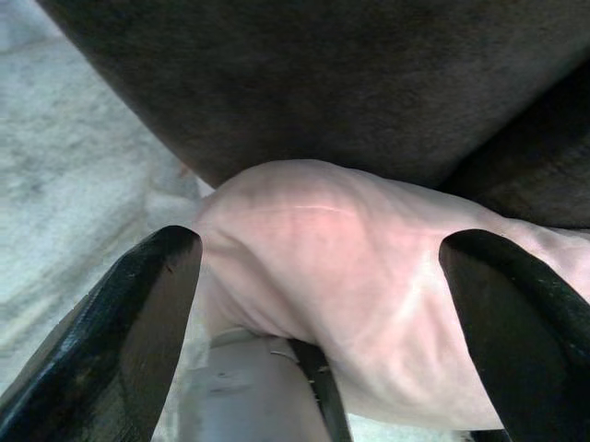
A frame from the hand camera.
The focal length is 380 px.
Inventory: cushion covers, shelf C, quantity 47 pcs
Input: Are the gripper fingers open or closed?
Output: Open, spread apart
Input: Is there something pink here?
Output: Yes, there is a soft pink item in view.
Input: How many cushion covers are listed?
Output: 47 pcs
Input: Identify whichever of the pillow at [341, 277] and pixel [406, 148] lies farther from the camera.
Output: pixel [406, 148]
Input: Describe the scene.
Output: A soft pink item that looks like a pillow lies in the middle, against a large dark brownish-grey surface at the top. A pale, mottled surface is on the left. Two black gripper fingers come in from the sides, with a rounded grey object at the bottom.
Input: Depth reading at pixel [274, 122], in meters? No need to be exact. Leave out the unit.
Output: 0.19
